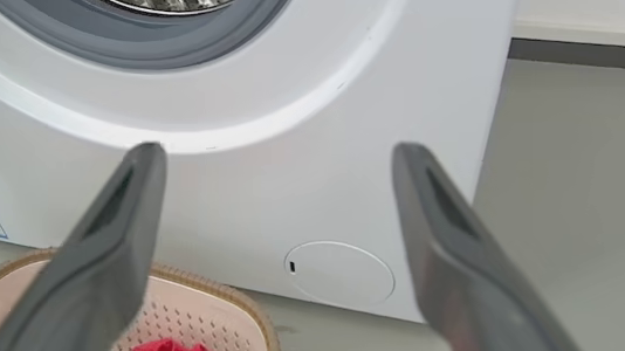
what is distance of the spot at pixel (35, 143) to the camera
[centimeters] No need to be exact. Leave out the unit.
56
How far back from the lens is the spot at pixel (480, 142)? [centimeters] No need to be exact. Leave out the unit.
45
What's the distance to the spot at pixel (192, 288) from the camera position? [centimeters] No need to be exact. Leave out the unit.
54
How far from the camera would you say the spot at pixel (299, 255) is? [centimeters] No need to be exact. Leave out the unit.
60
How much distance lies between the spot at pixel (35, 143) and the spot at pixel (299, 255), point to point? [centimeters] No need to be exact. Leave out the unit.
29
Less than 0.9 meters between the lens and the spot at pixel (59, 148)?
Yes.
